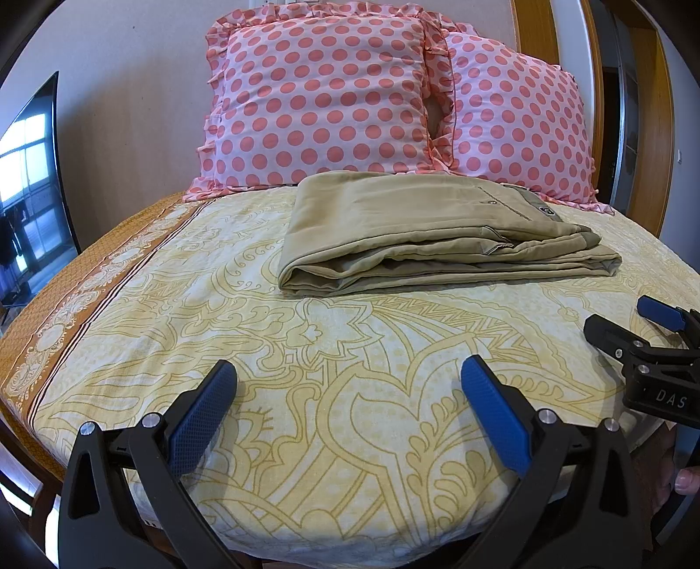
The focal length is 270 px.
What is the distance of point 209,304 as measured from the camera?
6.22 inches

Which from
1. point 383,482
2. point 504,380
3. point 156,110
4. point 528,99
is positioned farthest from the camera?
point 156,110

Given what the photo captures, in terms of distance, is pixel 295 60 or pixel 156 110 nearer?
pixel 295 60

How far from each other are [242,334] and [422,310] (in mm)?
103

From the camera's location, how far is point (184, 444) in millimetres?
60

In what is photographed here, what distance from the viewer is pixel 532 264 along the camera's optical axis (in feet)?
0.602

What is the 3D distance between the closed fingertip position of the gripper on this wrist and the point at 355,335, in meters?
0.012

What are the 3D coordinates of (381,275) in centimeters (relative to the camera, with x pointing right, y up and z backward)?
(2.0, 0.7, -17.0)

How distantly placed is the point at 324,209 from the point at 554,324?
0.733 feet

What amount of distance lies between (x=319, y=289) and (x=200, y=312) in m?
0.078

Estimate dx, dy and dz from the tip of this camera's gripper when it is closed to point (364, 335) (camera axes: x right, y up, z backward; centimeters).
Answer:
(0.8, 0.9, -0.8)

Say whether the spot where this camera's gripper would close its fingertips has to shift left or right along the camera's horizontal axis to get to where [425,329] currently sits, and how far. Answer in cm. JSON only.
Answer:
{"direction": "right", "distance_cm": 4.1}

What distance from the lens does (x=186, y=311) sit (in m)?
0.150

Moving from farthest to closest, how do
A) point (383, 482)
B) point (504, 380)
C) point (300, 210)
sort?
point (300, 210)
point (504, 380)
point (383, 482)

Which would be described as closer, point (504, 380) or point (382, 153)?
point (504, 380)

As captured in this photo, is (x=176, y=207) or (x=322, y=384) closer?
(x=322, y=384)

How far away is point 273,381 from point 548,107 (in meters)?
0.664

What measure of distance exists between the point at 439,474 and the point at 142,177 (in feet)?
2.730

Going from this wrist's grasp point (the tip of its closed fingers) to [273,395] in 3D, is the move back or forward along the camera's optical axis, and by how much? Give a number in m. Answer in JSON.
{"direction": "back", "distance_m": 0.024}

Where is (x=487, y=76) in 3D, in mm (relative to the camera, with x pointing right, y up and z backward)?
(277, 421, -367)

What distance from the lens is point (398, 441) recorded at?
89mm

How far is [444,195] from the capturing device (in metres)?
0.291

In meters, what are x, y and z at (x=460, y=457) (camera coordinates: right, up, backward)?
(0.042, -0.065, -0.081)

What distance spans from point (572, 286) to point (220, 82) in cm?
69.3

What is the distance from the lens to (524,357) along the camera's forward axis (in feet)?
0.380

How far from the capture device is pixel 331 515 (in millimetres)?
65

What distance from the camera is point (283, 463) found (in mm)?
81
